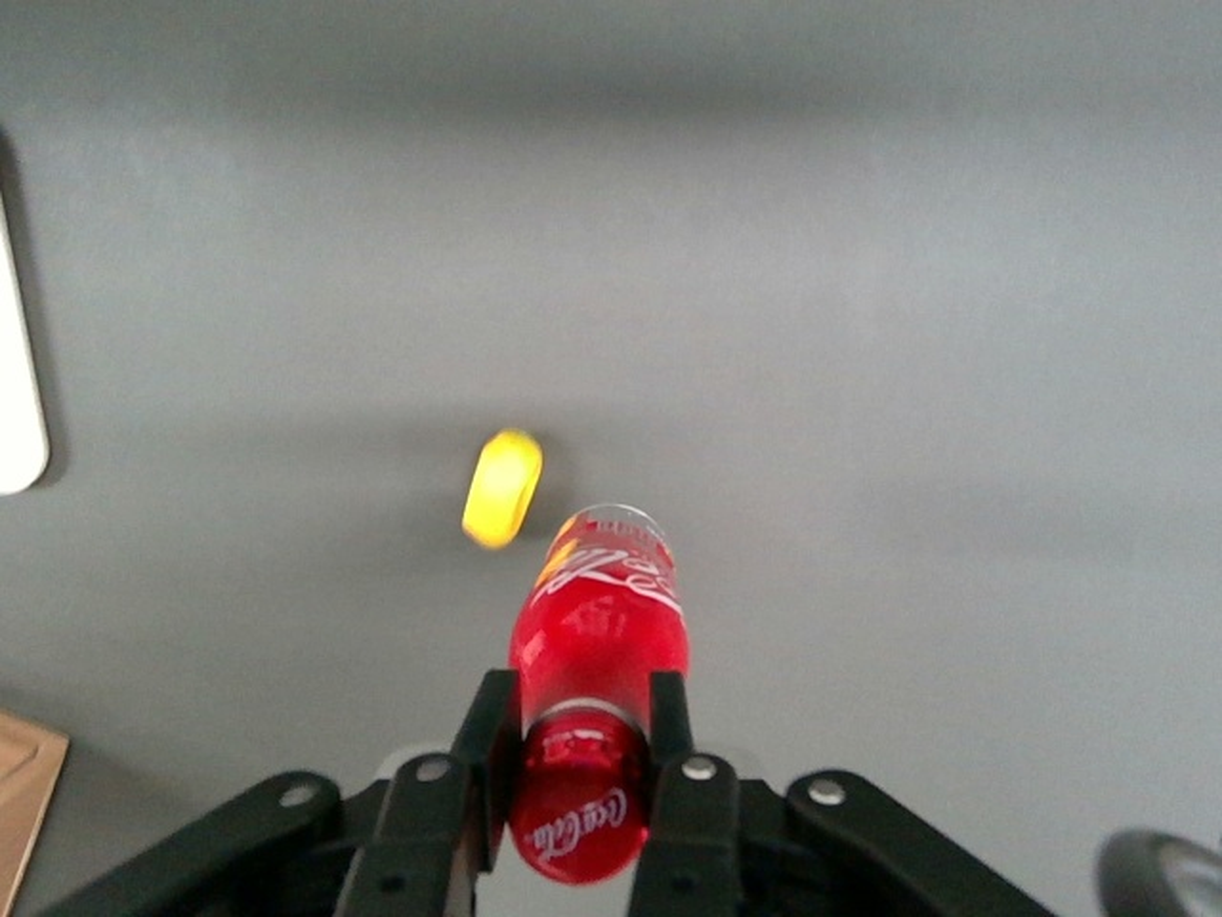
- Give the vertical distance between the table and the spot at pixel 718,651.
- 0.000 m
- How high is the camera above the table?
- 0.517 m
